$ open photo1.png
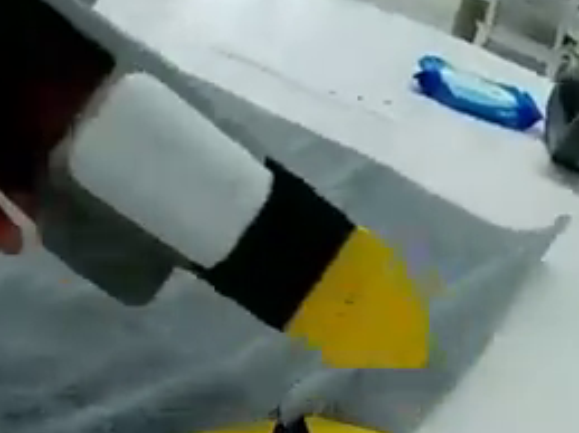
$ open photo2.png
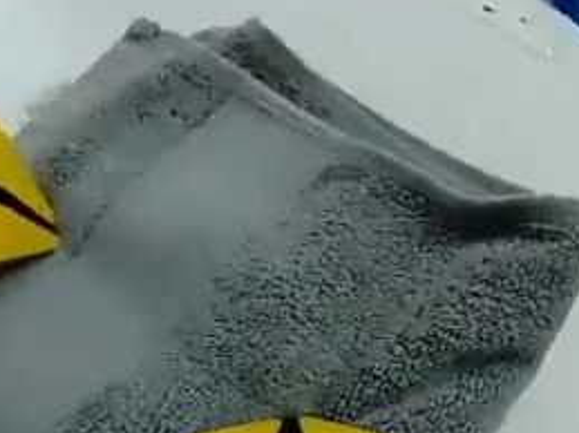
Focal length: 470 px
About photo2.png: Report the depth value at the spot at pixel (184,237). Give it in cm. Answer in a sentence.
Its depth is about 13.9 centimetres.
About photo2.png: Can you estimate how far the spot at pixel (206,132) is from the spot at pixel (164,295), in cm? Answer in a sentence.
It comes to 5.9 centimetres.
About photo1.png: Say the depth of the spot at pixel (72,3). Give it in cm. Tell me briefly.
Looks like 7.1 centimetres.
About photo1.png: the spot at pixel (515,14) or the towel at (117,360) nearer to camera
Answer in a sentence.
That's the towel at (117,360).
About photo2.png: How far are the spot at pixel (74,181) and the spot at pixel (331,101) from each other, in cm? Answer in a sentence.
It's about 9.6 centimetres.
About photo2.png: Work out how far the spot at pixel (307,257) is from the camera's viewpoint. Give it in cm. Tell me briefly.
Somewhere near 13.6 centimetres.
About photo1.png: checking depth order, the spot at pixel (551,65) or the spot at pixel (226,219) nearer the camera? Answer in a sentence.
The spot at pixel (226,219) is in front.
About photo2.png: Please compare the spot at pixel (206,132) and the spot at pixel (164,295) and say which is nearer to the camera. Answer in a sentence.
The spot at pixel (164,295) is the nearer one.
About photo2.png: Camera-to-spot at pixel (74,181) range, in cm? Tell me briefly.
Estimated at 14.7 centimetres.
